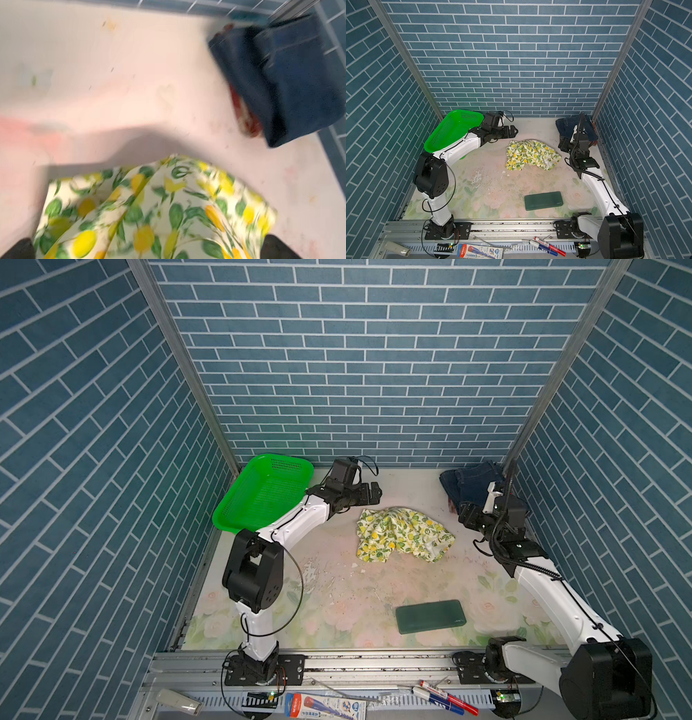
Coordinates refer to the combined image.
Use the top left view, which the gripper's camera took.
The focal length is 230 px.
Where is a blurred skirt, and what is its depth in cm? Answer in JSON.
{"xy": [146, 209], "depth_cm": 21.2}
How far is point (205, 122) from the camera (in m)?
0.399
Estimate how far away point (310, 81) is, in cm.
44.3
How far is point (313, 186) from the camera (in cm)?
48.2
